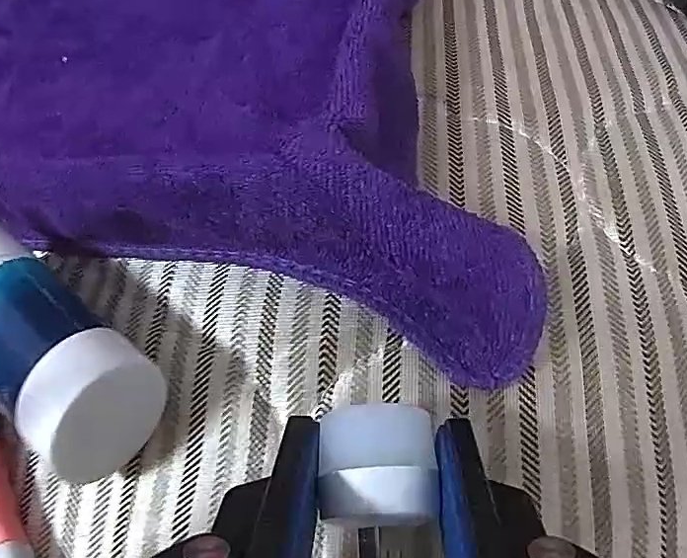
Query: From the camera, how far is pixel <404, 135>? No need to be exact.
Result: Somewhere near 6 in.
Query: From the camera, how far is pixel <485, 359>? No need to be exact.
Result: Somewhere near 5 in.
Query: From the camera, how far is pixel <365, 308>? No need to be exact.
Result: Somewhere near 6 in.
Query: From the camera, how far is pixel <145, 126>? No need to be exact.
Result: Somewhere near 8 in.
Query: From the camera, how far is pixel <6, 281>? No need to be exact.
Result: Somewhere near 5 in.
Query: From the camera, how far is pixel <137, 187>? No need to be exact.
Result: Somewhere near 5 in.
